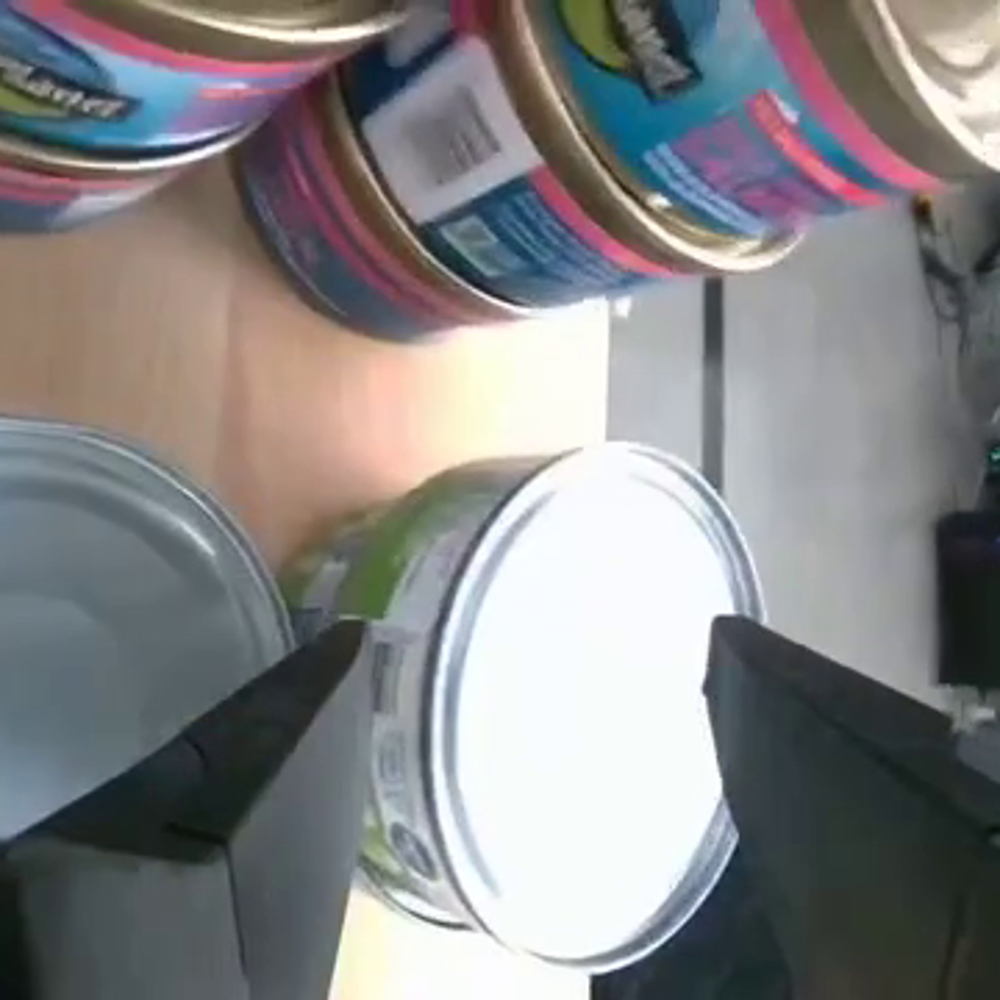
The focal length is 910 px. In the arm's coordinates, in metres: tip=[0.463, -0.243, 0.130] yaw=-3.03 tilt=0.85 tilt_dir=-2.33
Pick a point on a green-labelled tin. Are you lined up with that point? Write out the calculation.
Green-labelled tin: pixel (534, 706)
Where the gripper would land, going straight down: (417, 653)
Gap right in the image ≈ 0.022 m
Gap up in the image ≈ -0.009 m
Image right, in the arm's axes = (cos(yaw), sin(yaw)) = (cos(-3.03), sin(-3.03)) = (-0.994, -0.111)
Image up, in the arm's axes = (-sin(yaw), cos(yaw)) = (0.111, -0.994)
Move = gap right * image right + gap up * image up = 0.022 * (-0.994, -0.111) + (-0.009) * (0.111, -0.994) = (-0.023, 0.007) m
Target = tip + move = (0.463, -0.243) + (-0.023, 0.007) = (0.440, -0.236) m
Distance to move = sqrt((-0.023)^2 + 0.007^2) = 0.024 m
Lined up (within 0.02 m)? 0.024 >= 0.02, so no
